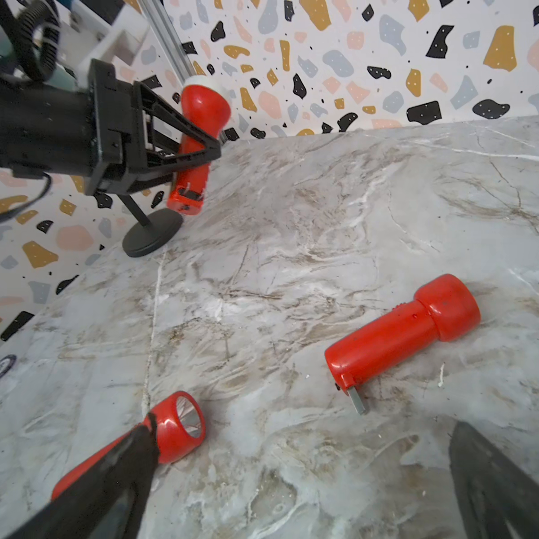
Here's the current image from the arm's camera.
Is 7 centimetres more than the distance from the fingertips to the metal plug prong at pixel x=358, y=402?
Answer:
nope
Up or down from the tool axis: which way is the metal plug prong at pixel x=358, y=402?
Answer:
down
